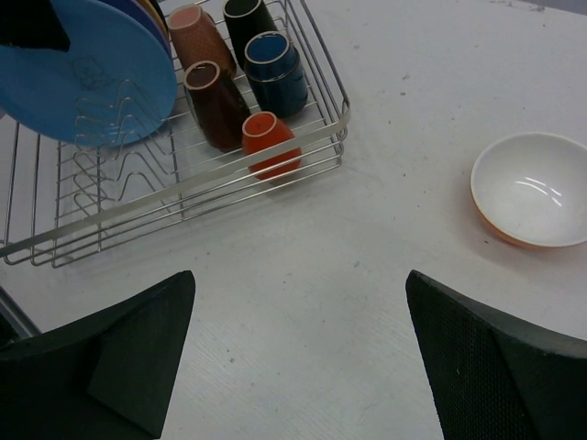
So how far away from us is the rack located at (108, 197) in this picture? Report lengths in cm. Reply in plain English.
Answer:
Estimated at 47.9 centimeters.
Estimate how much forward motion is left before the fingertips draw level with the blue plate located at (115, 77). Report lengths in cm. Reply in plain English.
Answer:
Roughly 33.4 centimeters ahead of the tips.
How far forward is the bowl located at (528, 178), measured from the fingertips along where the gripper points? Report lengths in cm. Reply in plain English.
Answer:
The bowl located at (528, 178): 18.2 centimeters.
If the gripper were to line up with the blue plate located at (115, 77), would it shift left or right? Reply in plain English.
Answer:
The blue plate located at (115, 77)? left.
